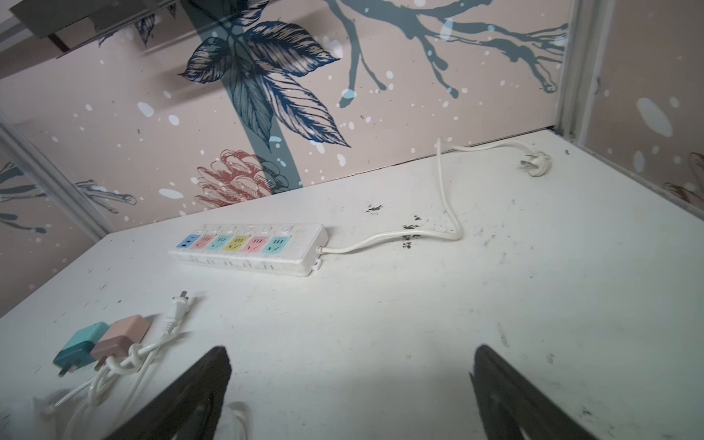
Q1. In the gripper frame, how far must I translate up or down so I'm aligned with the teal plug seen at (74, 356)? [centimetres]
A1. The TCP, moving up or down in the gripper frame to center on the teal plug seen at (74, 356), needs to go 20.6 cm down.

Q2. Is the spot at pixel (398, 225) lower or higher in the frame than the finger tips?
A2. In the frame, the spot at pixel (398, 225) appears higher than the finger tips.

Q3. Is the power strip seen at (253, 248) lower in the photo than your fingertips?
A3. No.

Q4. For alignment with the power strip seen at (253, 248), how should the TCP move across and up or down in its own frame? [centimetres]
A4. To center the power strip seen at (253, 248) on the tool axis, the gripper moves 14.7 cm to the left and 12.5 cm down.

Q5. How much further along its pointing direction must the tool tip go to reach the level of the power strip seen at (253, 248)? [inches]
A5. Looks like 10.2 in.

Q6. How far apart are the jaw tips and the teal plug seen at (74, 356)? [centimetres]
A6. Around 43.6 cm to the teal plug seen at (74, 356).

